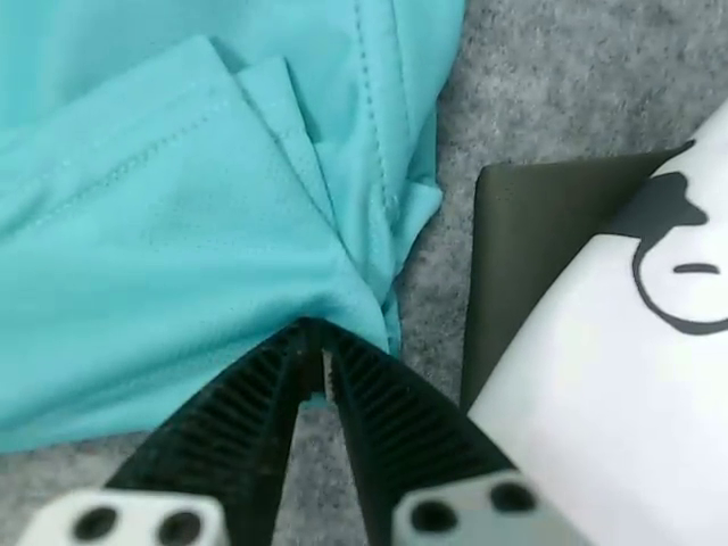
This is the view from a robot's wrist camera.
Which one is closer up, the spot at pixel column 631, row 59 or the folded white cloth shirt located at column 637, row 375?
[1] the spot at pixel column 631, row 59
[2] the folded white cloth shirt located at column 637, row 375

[2] the folded white cloth shirt located at column 637, row 375

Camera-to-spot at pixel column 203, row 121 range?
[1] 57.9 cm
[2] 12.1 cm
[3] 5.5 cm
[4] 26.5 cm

[2] 12.1 cm

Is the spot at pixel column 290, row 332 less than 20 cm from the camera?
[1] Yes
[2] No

[1] Yes

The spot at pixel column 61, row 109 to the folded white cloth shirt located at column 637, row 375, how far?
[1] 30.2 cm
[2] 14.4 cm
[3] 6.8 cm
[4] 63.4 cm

[2] 14.4 cm

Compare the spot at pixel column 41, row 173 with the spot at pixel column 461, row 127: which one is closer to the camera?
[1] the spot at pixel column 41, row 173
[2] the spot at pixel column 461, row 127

[1] the spot at pixel column 41, row 173

